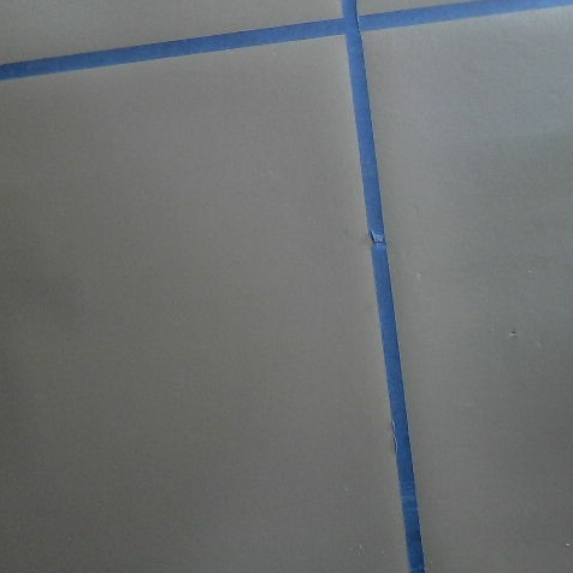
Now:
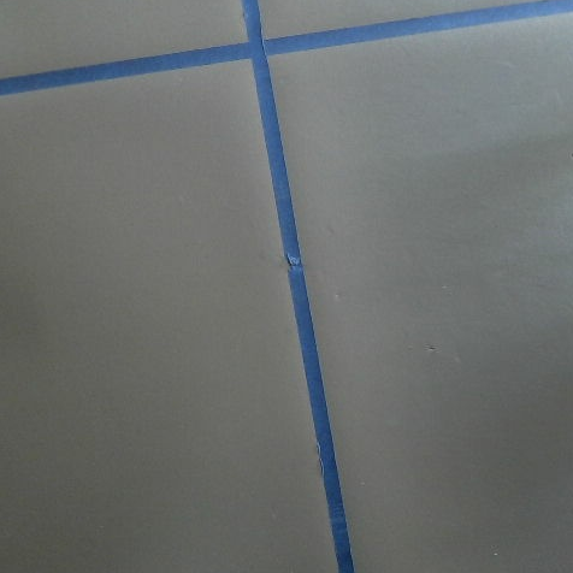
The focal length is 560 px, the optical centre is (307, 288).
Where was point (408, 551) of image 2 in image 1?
[478, 534]
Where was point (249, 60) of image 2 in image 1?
[343, 36]
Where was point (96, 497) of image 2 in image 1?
[176, 458]
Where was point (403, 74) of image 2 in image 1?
[498, 52]
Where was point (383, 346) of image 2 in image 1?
[463, 327]
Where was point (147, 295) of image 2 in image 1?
[232, 265]
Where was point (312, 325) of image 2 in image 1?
[392, 303]
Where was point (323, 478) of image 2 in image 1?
[396, 455]
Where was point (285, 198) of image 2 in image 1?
[372, 174]
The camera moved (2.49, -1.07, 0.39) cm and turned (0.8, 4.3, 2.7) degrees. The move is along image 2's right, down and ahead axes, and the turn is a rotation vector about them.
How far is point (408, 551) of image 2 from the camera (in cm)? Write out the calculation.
In image 1: (478, 534)
Lens distortion: small
Without the rotation = (478, 534) rotated by (-0.8, -4.3, -2.7) degrees = (445, 531)
Parallax in x = 445 - 408 = 37 px
Pixels from centre = 445 - 307 = 138 px
Depth = (focal length · move right - pixels from centre · move ahead) / parallax = (560 · 2.49 - 138 · 0.39) / 37 = (1394.4 - 53.82) / 37 = 1340.58 / 37 = 36.2 cm
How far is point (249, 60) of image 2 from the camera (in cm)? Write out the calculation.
In image 1: (343, 36)
Lens distortion: small
Without the rotation = (343, 36) rotated by (-0.8, -4.3, -2.7) degrees = (289, 45)
Parallax in x = 289 - 249 = 40 px
Pixels from centre = 289 - 307 = -18 px
Depth = (focal length · move right - pixels from centre · move ahead) / parallax = (560 · 2.49 - (-18) · 0.39) / 40 = (1394.4 - (-7.02)) / 40 = 1401.42 / 40 = 35.0 cm
